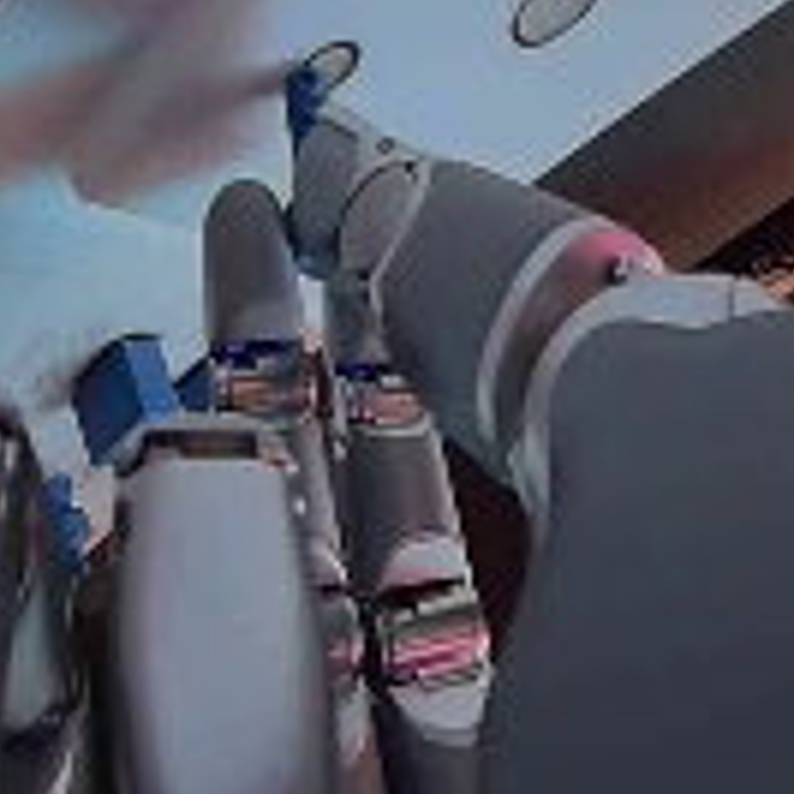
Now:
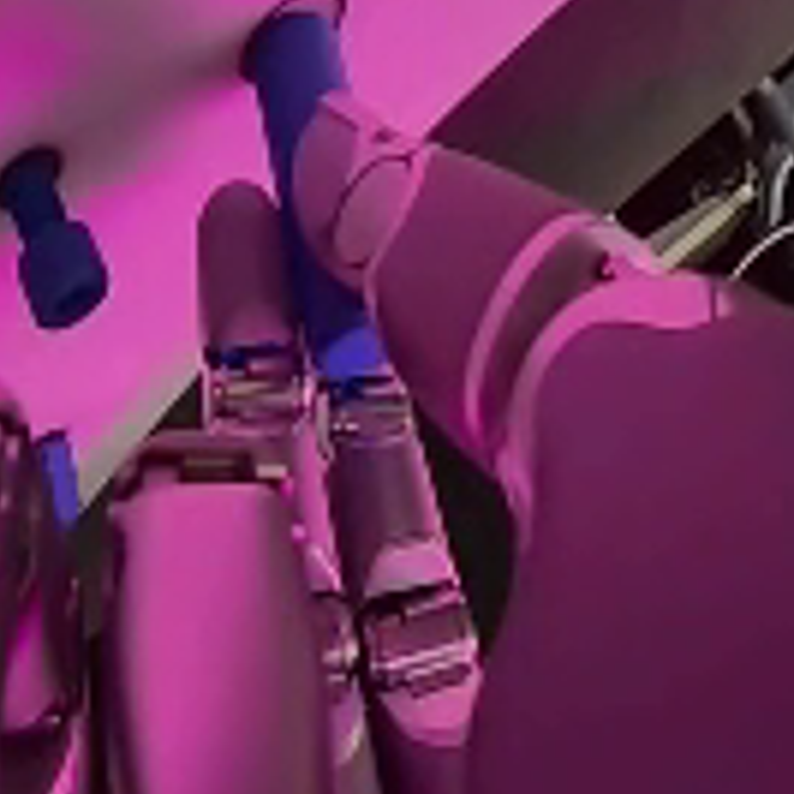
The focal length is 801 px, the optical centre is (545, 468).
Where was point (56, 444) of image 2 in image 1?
hidden
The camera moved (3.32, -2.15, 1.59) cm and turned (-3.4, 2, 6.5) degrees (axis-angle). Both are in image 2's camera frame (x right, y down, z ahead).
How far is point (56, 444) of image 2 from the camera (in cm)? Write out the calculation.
In image 1: hidden, so can't triangulate
Depth by eye ≈ 18.6 cm
